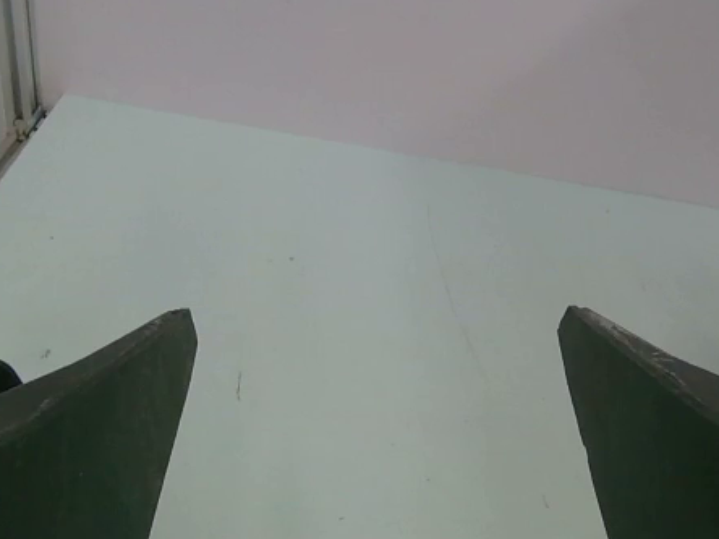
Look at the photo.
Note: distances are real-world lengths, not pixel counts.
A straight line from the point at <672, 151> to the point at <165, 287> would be 65.5 cm long.
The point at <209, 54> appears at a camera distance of 70.1 cm.
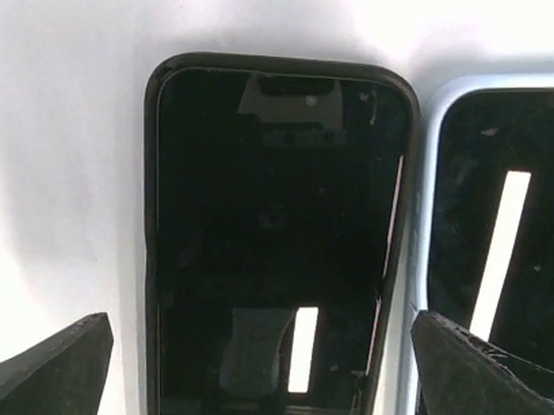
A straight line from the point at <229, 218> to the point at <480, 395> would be 8.2 cm long.
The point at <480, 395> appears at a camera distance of 10.1 cm.
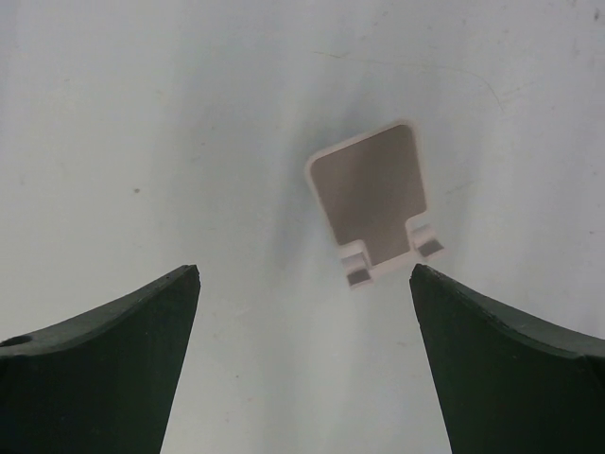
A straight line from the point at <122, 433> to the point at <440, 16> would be 34.6 cm long.
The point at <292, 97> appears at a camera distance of 31.0 cm.
